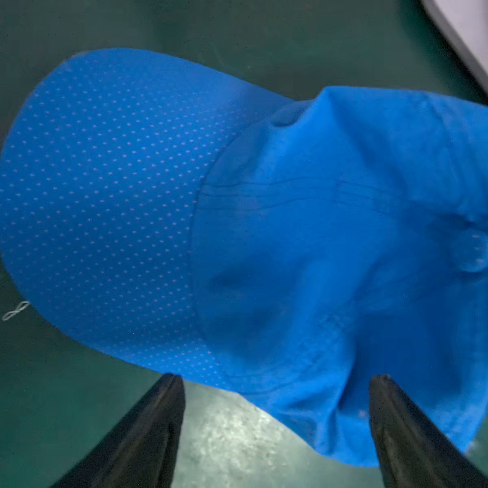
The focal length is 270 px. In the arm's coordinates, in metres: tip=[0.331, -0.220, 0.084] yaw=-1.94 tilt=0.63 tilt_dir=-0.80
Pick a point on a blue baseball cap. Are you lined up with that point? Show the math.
Blue baseball cap: at (180, 241)
Spot straight below the gripper: (239, 337)
Error right in the picture ≈ -0.033 m
Error up in the picture ≈ 0.050 m
Picture right, in the arm's axes = (cos(yaw), sin(yaw)) = (cos(-1.94), sin(-1.94)) = (-0.361, -0.933)
Picture up, in the arm's axes = (-sin(yaw), cos(yaw)) = (0.933, -0.361)
Move = error right × picture right + error up × picture up = -0.033 × (-0.361, -0.933) + 0.050 × (0.933, -0.361) = (0.059, 0.013) m
Goal = tip + move = (0.331, -0.220) + (0.059, 0.013) = (0.390, -0.207) m
Distance to move = √(0.059² + 0.013²) = 0.060 m
Lined up (within 0.02 m)? 0.060 ≥ 0.02, so no
